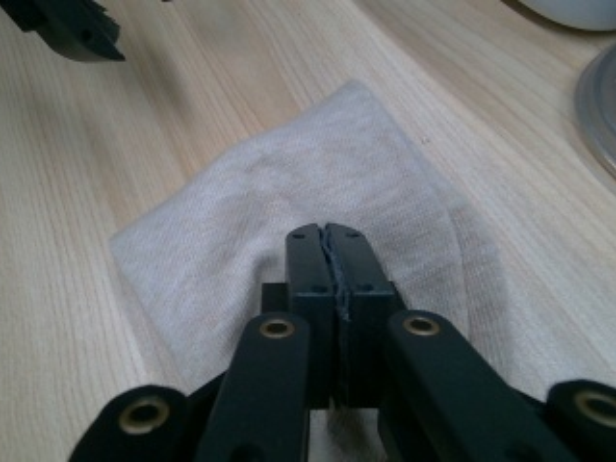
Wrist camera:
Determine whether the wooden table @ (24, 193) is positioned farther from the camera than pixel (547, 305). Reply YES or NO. YES.
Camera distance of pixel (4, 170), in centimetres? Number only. 14.8
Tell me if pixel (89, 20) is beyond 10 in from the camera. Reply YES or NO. NO.
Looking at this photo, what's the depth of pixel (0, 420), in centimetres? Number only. 11.0
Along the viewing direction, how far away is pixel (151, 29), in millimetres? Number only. 177
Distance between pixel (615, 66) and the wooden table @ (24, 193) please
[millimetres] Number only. 207
